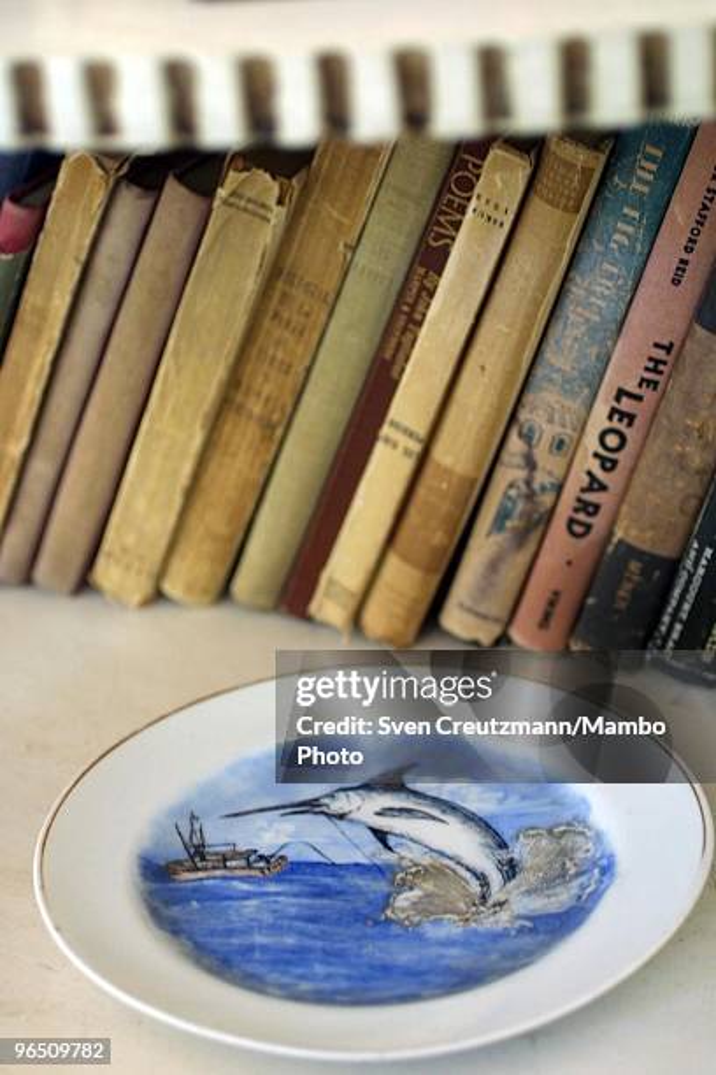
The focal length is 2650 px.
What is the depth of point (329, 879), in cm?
89.4
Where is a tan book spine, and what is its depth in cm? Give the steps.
Position in the image: (483, 392)
Endpoints: (385, 638), (581, 146)
Size in the image = √((581 - 385)² + (638 - 146)²) = 530 px
Real size ≈ 19.6 cm
Depth = focal length · real size / size in the image = 2650 · 19.6 / 530 = 98.0 cm
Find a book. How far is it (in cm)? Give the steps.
Position in the image: (564, 380)
Endpoints: (465, 636), (662, 123)
Size in the image = √((662 - 465)² + (636 - 123)²) = 550 px
Real size ≈ 20.2 cm
Depth = focal length · real size / size in the image = 2650 · 20.2 / 550 = 97.3 cm
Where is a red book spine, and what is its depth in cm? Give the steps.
Position in the image: (386, 371)
Endpoints: (288, 610), (485, 139)
Size in the image = √((485 - 288)² + (610 - 139)²) = 511 px
Real size ≈ 19.2 cm
Depth = focal length · real size / size in the image = 2650 · 19.2 / 511 = 99.6 cm
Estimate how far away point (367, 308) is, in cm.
99.3
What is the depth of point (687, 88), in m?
0.652
